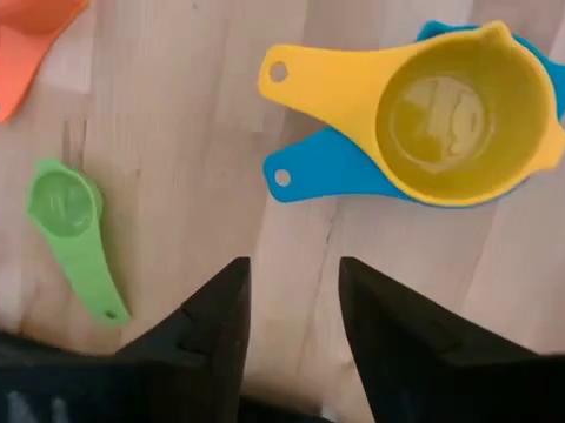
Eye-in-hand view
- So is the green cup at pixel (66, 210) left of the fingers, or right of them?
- left
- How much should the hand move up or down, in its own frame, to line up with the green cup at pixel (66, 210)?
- down 34 millimetres
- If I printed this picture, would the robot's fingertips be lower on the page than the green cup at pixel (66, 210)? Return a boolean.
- true
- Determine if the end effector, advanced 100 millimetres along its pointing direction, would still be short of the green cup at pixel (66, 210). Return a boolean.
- true
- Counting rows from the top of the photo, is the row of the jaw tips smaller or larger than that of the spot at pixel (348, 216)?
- larger
